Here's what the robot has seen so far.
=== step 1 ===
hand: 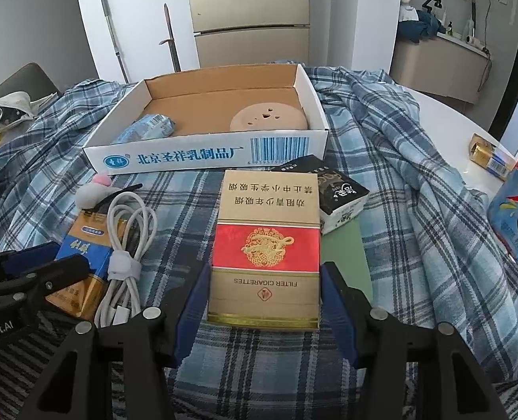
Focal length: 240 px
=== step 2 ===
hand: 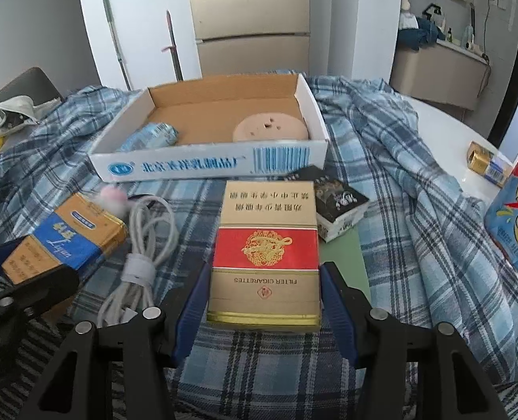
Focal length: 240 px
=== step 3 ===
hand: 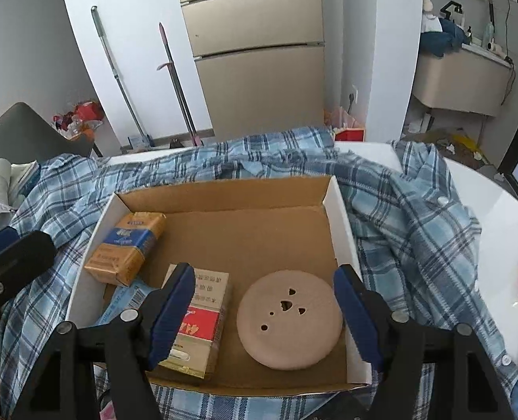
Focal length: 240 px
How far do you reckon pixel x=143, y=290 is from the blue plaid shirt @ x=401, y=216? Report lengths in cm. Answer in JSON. {"answer_cm": 23.9}
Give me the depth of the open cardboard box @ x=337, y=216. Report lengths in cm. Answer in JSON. {"answer_cm": 20.7}
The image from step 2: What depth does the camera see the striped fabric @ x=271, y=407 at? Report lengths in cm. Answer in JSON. {"answer_cm": 10.4}
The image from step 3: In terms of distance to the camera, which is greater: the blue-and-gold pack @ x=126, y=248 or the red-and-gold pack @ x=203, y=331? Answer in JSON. {"answer": "blue-and-gold pack"}
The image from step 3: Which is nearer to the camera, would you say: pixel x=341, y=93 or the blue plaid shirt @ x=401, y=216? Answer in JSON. {"answer": "blue plaid shirt @ x=401, y=216"}
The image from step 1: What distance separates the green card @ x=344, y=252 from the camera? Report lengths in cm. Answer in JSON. {"answer_cm": 15.5}
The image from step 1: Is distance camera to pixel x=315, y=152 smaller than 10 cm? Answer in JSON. {"answer": false}
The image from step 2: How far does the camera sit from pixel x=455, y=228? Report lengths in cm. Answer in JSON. {"answer_cm": 13.5}
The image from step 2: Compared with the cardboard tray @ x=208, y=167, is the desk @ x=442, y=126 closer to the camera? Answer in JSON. {"answer": false}
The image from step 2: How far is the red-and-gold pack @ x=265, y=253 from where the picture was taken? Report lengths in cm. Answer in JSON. {"answer_cm": 12.4}
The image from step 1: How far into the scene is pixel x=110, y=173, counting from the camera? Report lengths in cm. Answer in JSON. {"answer_cm": 22.1}
